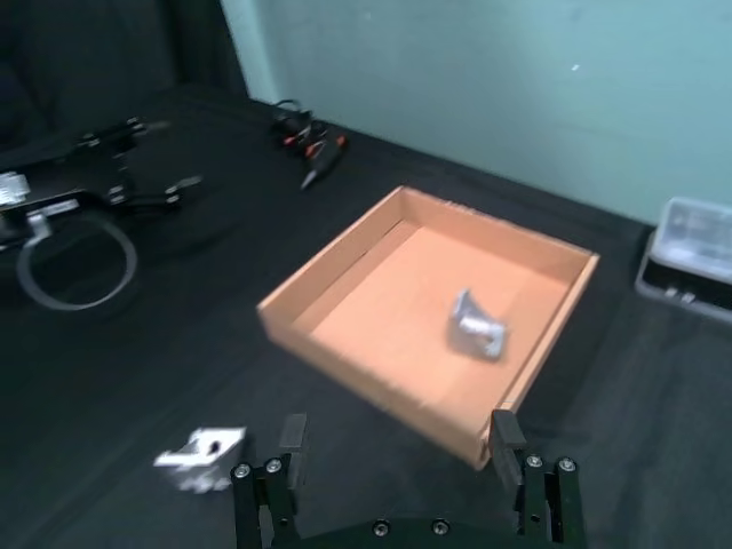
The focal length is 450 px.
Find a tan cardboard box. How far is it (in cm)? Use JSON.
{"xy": [342, 280], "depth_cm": 42.7}
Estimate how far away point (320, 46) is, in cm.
97.2
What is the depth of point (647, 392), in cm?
32.7
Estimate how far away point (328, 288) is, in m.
0.42
